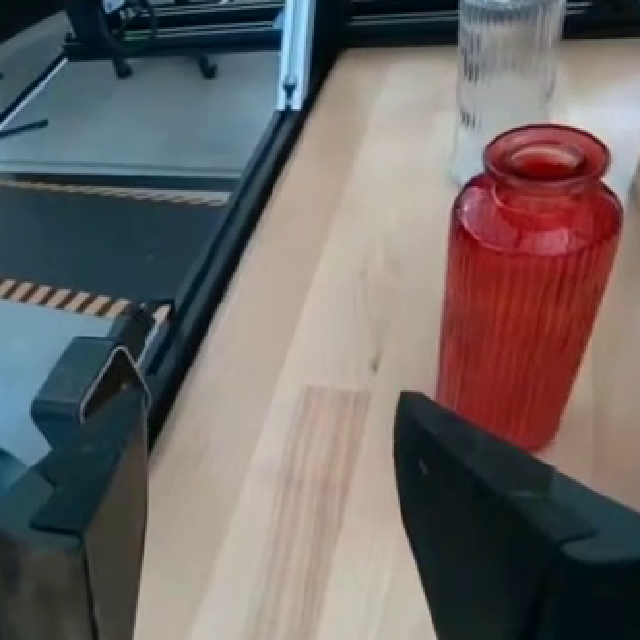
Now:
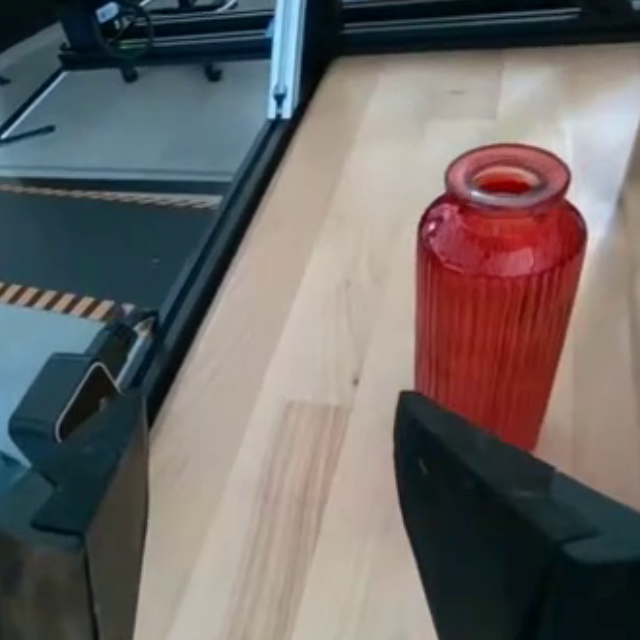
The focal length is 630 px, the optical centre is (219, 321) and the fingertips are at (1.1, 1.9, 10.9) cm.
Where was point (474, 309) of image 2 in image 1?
[508, 289]
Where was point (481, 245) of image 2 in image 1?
[518, 224]
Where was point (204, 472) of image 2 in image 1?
[225, 457]
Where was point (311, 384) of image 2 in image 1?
[330, 371]
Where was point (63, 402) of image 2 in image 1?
[87, 384]
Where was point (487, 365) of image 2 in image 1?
[518, 347]
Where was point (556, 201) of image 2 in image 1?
[593, 181]
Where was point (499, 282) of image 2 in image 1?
[535, 261]
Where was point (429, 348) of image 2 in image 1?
[459, 329]
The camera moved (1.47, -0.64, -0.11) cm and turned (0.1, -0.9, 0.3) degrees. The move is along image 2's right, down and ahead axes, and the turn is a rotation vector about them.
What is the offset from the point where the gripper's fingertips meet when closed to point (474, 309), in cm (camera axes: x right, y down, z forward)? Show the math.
In image 1: (508, 289)
Lens distortion: small
Without the rotation = (508, 289) rotated by (-0.1, 0.9, -0.3) degrees = (520, 288)
Disparity in x = 520 − 474 = 46 px
Pixels from centre = 520 − 219 = 301 px
Depth = (focal length × move right − pixels from centre × move ahead) / disparity = (630 × 1.47 − 301 × (-0.11)) / 46 = (926.1 − (-33.11)) / 46 = 959.21 / 46 = 20.9 cm
Right of the camera = (x − centre x) × depth / focal length = (474 − 219) × 20.9 / 630 = 8.5 cm
Down from the camera = (y − centre y) × depth / focal length = (309 − 321) × 20.9 / 630 = -0.4 cm
Offset = (right, down, depth) − fingertips = (8.5, -0.4, 20.9) − (1.1, 1.9, 10.9) = (7.4, -2.3, 10.0) cm
Would the fingertips close on that exact spot? no
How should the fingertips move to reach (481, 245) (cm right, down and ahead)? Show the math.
In image 1: (518, 224)
Lens distortion: small
Without the rotation = (518, 224) rotated by (-0.1, 0.9, -0.3) degrees = (530, 223)
Disparity in x = 530 − 481 = 49 px
Pixels from centre = 530 − 219 = 311 px
Depth = (focal length × move right − pixels from centre × move ahead) / disparity = (630 × 1.47 − 311 × (-0.11)) / 49 = (926.1 − (-34.21)) / 49 = 960.31 / 49 = 19.6 cm
Right of the camera = (x − centre x) × depth / focal length = (481 − 219) × 19.6 / 630 = 8.2 cm
Down from the camera = (y − centre y) × depth / focal length = (245 − 321) × 19.6 / 630 = -2.4 cm
Offset = (right, down, depth) − fingertips = (8.2, -2.4, 19.6) − (1.1, 1.9, 10.9) = (7.1, -4.3, 8.7) cm
Would the fingertips close on that exact spot? no
